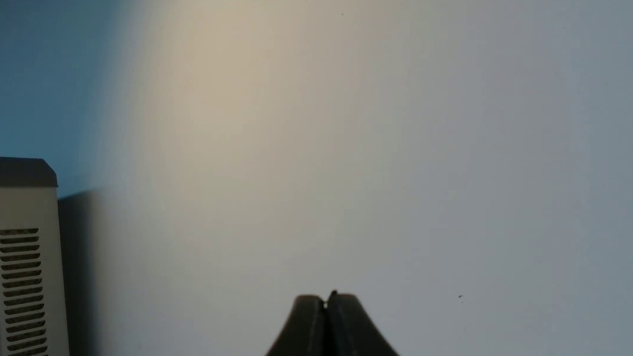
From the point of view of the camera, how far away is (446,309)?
2.248ft

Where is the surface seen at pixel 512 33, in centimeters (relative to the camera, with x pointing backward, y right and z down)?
(-63.4, 22.8, -16.8)

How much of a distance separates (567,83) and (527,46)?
0.210 ft

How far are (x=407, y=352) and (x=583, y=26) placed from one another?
0.450 meters

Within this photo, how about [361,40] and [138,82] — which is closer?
[361,40]

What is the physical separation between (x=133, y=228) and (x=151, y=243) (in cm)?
6.1

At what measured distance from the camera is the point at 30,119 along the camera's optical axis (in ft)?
4.217

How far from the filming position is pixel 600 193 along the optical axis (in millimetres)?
583

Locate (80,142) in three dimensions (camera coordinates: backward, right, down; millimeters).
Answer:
(-1160, -511, -77)

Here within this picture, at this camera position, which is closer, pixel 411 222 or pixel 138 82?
pixel 411 222

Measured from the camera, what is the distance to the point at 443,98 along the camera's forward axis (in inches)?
26.83

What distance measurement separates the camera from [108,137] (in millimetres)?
1102

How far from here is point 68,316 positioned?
1.211 meters

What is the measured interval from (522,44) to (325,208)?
0.339m

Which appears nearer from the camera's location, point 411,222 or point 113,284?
point 411,222

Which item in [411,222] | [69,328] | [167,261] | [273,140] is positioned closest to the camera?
[411,222]

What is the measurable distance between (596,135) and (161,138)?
2.383 ft

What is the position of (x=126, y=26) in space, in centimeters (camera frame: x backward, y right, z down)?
(-106.0, -37.4, -29.8)

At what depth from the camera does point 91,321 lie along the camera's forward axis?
1154mm

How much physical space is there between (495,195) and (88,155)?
0.866 m

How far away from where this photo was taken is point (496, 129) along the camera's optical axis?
2.116ft

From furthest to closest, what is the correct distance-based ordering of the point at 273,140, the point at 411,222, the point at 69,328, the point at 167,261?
the point at 69,328, the point at 167,261, the point at 273,140, the point at 411,222

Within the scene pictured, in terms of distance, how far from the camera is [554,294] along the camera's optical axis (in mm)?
613
